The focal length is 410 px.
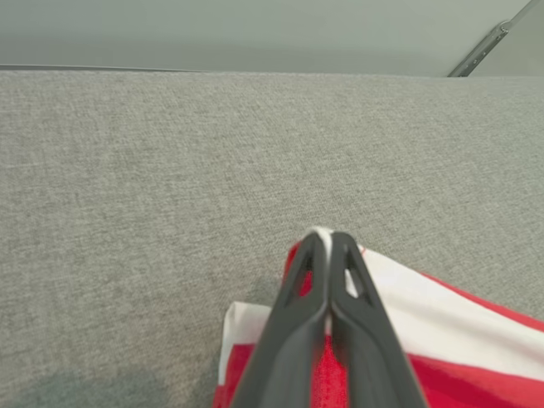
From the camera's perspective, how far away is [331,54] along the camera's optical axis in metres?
0.544

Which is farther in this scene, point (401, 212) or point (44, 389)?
point (401, 212)

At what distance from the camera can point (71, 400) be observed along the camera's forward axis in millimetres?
99

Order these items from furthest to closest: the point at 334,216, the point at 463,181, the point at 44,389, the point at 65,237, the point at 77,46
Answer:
the point at 77,46 → the point at 463,181 → the point at 334,216 → the point at 65,237 → the point at 44,389

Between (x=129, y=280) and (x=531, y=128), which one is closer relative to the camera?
(x=129, y=280)

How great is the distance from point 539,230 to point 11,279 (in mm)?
226

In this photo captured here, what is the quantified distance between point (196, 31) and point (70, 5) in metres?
0.120

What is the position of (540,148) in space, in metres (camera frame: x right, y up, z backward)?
(0.170, 0.035, -0.242)

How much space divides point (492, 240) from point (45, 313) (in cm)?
17.6

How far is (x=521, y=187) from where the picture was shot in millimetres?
211

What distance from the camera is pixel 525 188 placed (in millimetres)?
211

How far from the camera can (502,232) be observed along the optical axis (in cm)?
18.4

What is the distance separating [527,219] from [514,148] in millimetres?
54

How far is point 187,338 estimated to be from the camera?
0.374 feet

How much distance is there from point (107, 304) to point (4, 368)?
2.6 centimetres

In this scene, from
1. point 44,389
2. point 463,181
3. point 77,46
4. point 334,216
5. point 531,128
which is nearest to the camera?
point 44,389

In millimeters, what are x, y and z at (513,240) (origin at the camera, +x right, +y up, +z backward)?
(117, -17, -185)

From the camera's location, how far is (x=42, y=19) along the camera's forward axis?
0.389m

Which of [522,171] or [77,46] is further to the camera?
[77,46]

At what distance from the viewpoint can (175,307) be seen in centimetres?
11.7

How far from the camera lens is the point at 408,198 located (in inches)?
6.78

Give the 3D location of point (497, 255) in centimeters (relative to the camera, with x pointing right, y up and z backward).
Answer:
(10.3, -2.3, -17.5)
